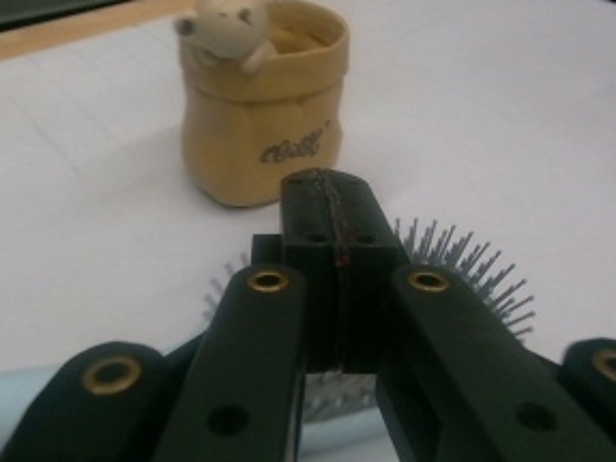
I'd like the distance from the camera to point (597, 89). 36.1 cm
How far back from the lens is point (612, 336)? 19.8 cm
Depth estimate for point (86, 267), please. 20.5 cm
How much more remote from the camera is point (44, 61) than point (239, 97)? 14.3 cm
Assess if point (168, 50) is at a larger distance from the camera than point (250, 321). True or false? true
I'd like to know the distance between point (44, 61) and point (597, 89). 41.8 cm
